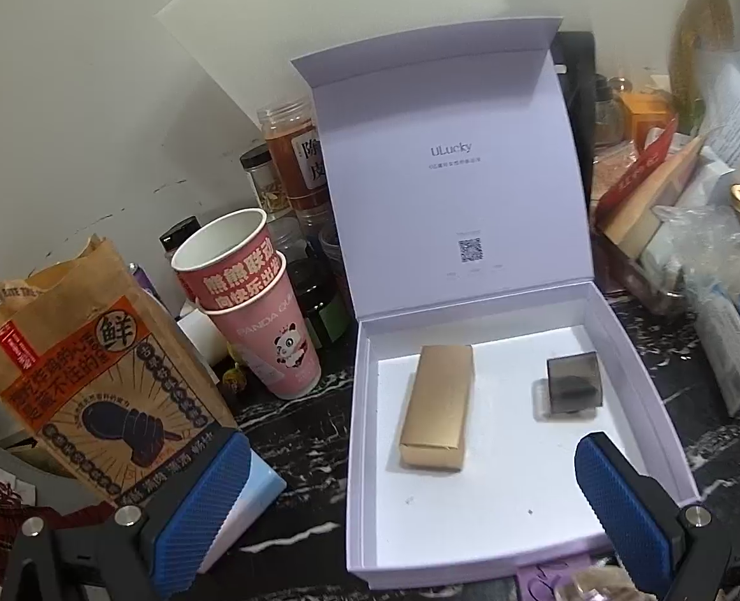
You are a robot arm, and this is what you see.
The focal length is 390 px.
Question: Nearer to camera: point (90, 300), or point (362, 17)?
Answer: point (90, 300)

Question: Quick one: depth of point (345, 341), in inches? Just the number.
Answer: 17.0

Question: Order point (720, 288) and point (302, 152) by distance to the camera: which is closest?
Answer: point (720, 288)

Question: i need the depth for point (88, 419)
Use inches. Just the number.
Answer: 9.6

